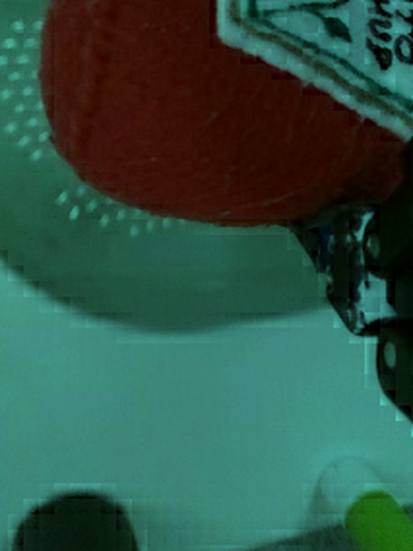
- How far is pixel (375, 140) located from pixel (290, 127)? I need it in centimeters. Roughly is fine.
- Close to 2 cm.
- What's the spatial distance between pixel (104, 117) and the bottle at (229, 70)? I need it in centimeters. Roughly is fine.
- Best guess: 3 cm.
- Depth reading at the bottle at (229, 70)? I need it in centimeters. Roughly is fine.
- 11 cm from the camera.
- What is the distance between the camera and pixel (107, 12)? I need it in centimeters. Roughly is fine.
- Approximately 11 cm.
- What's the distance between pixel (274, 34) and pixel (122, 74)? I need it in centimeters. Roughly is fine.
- Straight line: 3 cm.
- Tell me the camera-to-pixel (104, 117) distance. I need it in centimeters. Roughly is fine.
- It's 12 cm away.
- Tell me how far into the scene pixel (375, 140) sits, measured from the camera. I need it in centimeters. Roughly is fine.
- Approximately 12 cm.
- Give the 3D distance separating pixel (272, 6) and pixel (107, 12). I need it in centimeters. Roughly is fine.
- The distance is about 3 cm.
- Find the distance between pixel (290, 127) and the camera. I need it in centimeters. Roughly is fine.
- Estimated at 12 cm.
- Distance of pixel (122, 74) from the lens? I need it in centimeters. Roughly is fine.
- Looks like 11 cm.
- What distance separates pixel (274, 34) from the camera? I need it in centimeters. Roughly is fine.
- Maybe 11 cm.
